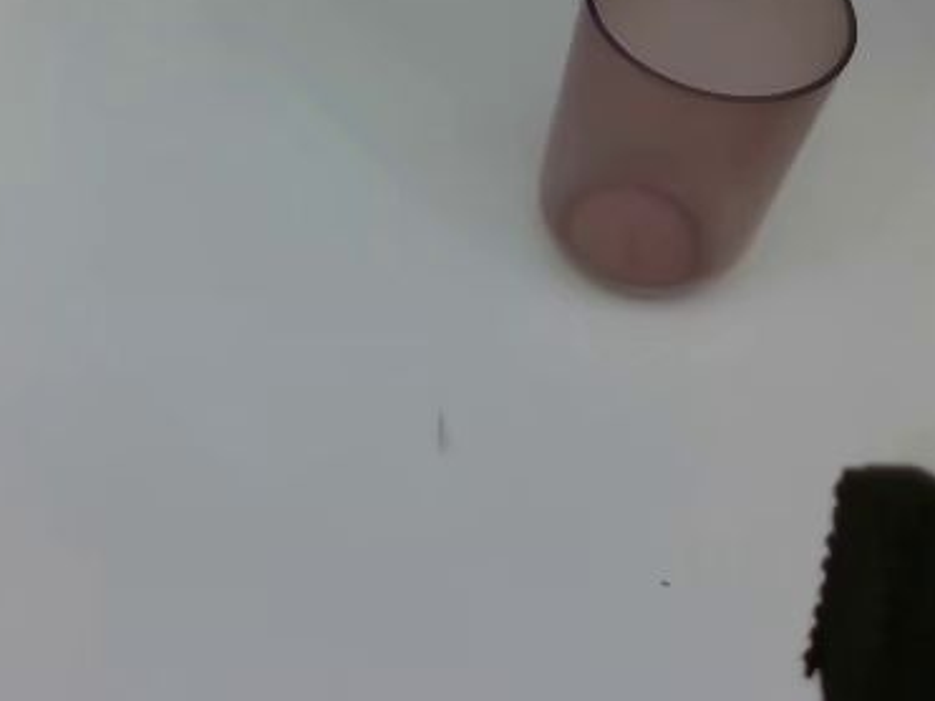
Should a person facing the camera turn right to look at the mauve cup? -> no
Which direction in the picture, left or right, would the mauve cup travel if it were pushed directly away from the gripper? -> right
